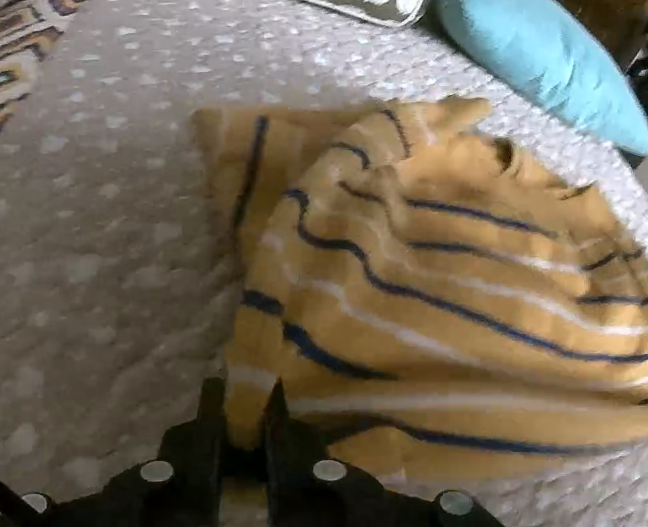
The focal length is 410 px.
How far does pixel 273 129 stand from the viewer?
0.23 metres

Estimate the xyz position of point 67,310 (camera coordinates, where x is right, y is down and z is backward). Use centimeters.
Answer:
(-11.3, 2.0, -15.6)

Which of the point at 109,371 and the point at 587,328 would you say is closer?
the point at 109,371

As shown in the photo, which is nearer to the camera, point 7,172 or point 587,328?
point 7,172

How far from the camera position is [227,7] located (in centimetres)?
38.5

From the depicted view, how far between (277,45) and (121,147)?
20.9 cm

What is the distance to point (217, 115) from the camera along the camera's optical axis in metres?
0.23

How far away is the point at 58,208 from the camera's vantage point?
0.18 meters

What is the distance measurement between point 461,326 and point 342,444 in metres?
0.08

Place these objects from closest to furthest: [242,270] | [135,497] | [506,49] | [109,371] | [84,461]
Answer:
[135,497]
[84,461]
[109,371]
[242,270]
[506,49]

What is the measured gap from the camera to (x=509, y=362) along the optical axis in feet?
0.60

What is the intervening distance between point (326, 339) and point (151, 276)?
87 mm

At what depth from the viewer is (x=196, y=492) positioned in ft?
0.23

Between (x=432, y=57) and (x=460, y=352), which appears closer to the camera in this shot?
(x=460, y=352)

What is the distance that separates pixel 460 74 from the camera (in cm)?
46.8

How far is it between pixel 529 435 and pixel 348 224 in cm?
13.7

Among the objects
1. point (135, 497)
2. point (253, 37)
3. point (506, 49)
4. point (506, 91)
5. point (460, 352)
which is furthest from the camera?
point (506, 91)

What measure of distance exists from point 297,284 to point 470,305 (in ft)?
0.28

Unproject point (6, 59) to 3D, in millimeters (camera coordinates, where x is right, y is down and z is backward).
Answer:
(-263, -187, -245)

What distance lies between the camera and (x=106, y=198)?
0.20 metres

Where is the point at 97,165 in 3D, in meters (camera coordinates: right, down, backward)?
(-0.127, -0.058, -0.205)

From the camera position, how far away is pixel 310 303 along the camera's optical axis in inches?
6.54

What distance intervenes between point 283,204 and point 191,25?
10.71 inches
